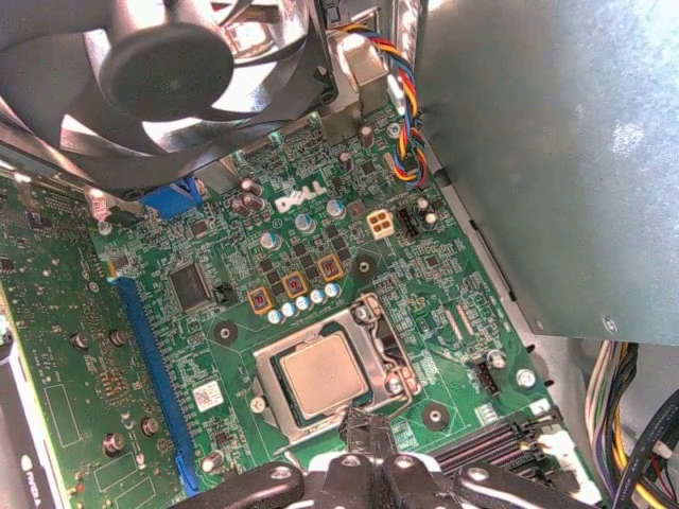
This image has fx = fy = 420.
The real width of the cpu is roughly 3.4 cm.
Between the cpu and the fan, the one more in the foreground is the fan.
